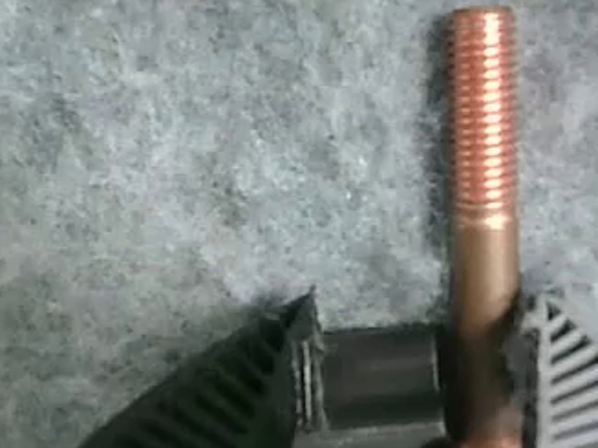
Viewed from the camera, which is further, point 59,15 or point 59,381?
point 59,381

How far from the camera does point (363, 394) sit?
12.2 cm

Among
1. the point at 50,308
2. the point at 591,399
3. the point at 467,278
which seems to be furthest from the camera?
the point at 50,308

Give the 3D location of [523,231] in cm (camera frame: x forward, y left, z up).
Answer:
(12.1, -3.3, -0.1)

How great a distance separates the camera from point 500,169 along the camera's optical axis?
113 millimetres

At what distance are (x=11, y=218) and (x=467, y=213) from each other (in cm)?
7.4

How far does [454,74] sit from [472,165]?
0.043 feet

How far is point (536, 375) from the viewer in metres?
0.101

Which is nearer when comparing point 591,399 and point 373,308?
point 591,399

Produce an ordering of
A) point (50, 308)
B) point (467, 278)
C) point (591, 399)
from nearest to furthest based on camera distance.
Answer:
point (591, 399)
point (467, 278)
point (50, 308)

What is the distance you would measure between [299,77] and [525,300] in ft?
0.155

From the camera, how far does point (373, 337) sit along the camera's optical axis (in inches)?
4.91

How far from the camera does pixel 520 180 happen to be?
11.8cm

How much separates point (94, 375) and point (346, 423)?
1.91 inches

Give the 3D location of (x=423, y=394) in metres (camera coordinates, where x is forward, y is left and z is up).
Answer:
(0.120, -0.018, -0.025)

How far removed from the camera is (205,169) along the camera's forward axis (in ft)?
0.420

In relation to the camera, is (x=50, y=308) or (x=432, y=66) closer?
(x=432, y=66)

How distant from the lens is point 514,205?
0.382 ft

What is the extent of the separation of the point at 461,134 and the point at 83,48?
0.058 metres

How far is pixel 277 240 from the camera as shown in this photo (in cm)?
13.0

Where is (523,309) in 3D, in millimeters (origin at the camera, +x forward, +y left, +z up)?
(120, -33, -13)

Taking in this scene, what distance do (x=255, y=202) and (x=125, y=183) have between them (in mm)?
21

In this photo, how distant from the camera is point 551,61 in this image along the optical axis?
0.111 m
